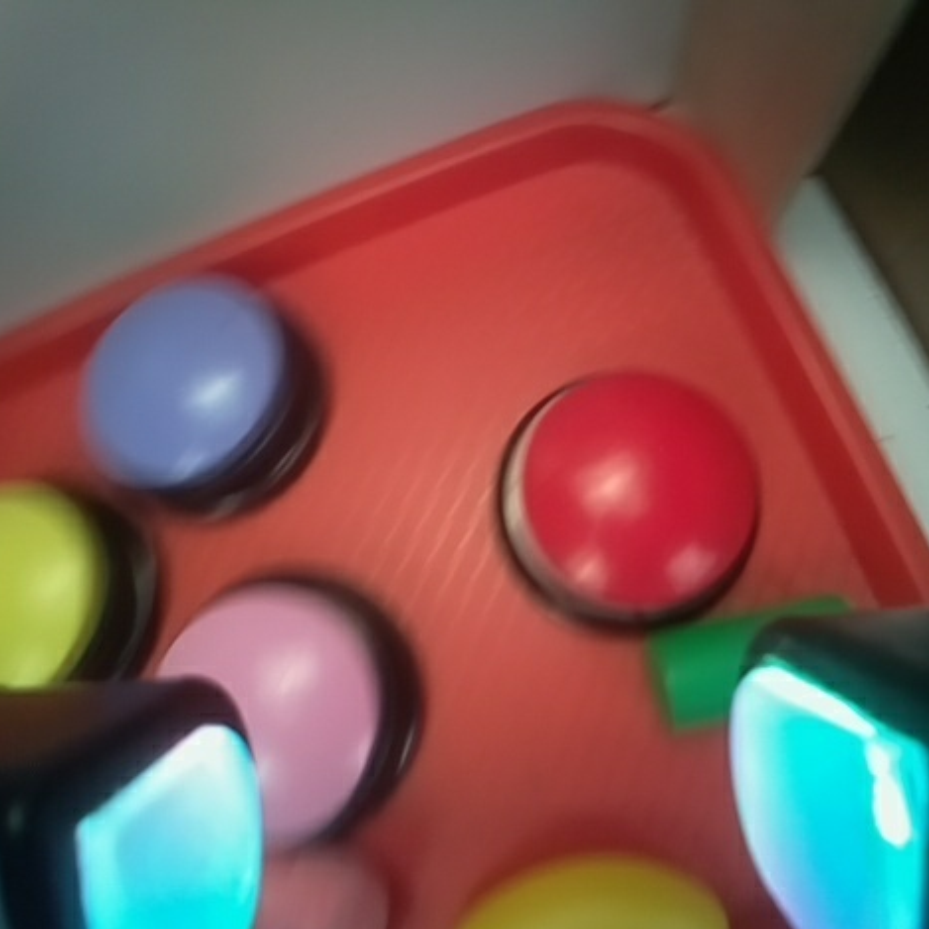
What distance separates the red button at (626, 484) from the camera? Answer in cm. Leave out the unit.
19.3
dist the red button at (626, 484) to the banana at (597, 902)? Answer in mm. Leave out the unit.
123
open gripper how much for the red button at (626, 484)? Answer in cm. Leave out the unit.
7.7
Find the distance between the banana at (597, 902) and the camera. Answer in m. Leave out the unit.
0.185
